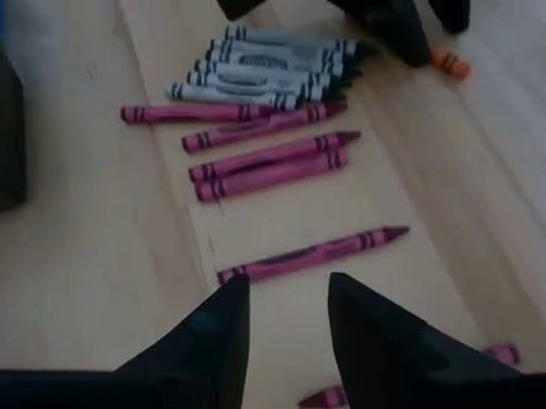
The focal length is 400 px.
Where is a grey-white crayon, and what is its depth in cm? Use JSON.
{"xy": [214, 93], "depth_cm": 22.6}
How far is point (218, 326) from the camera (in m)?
0.07
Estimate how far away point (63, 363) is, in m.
0.18
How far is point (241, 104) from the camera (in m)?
0.22
